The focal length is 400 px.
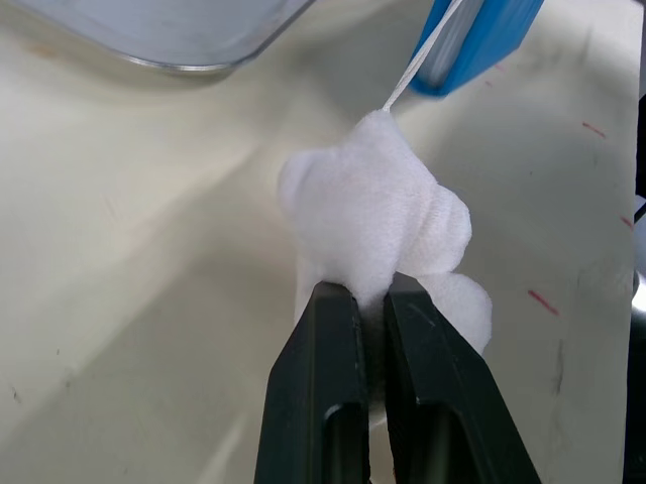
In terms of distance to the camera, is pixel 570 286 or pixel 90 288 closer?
pixel 90 288

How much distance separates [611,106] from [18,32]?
1.391ft

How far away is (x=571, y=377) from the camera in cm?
16.6

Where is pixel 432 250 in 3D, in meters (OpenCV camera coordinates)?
(0.027, 0.002, 0.098)

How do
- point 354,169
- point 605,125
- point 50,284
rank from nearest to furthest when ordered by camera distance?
point 354,169
point 50,284
point 605,125

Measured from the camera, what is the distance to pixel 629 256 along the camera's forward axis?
0.732 feet

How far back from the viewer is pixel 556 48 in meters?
0.384

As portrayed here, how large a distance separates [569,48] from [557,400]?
1.261ft

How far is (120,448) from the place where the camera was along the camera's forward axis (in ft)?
0.361

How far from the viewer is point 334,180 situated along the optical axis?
96 mm

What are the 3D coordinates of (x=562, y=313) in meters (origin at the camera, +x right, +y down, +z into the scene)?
(0.113, 0.033, 0.186)

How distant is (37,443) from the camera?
0.106 metres

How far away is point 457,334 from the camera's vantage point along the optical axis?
68 millimetres

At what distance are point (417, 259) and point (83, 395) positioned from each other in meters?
0.103

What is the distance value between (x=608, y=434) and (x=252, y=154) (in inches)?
7.44

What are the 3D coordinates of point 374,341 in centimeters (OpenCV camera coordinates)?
(1.0, 1.9, 7.8)

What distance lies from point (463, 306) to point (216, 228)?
0.100 metres

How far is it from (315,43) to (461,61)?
3.61 inches

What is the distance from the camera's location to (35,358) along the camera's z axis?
0.117 metres

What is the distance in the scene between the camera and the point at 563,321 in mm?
183

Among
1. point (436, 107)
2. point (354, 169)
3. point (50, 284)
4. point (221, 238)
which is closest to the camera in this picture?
point (354, 169)

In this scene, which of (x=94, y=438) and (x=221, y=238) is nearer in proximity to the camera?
(x=94, y=438)

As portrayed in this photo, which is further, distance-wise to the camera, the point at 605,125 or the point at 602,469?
the point at 605,125
